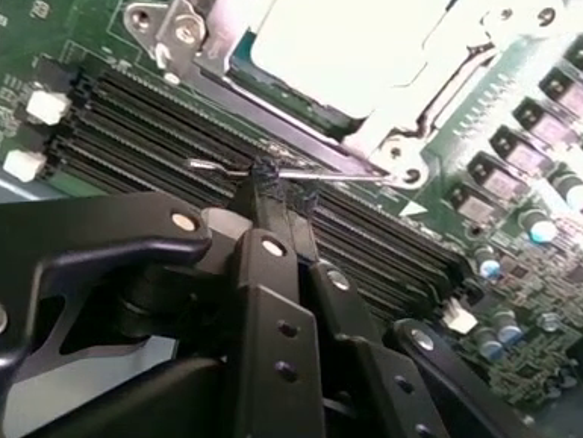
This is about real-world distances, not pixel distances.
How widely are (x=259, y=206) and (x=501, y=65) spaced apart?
0.086 metres

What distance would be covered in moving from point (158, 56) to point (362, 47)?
5.5 cm

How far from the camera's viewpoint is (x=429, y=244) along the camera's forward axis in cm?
20.8

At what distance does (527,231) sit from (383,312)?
0.056m

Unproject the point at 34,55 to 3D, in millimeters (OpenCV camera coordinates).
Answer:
(-74, -47, 167)

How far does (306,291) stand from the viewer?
121mm

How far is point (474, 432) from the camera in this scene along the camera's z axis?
0.336 ft

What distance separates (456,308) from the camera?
0.670 feet

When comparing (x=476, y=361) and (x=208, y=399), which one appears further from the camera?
(x=476, y=361)

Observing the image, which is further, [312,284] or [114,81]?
[114,81]

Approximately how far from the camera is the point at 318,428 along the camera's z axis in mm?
75

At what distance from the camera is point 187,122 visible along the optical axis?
0.588 feet

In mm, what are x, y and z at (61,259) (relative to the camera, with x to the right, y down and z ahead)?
(-34, 6, 84)

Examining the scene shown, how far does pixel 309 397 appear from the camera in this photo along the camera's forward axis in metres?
0.079

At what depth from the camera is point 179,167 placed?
18.6 centimetres

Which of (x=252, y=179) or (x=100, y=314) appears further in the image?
(x=252, y=179)

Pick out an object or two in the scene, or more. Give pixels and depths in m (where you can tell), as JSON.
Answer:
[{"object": "silvery cpu cover", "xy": [433, 99], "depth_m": 0.177}, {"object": "thin wire locking lever", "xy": [330, 176]}]

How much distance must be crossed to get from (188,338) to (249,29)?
0.089 metres
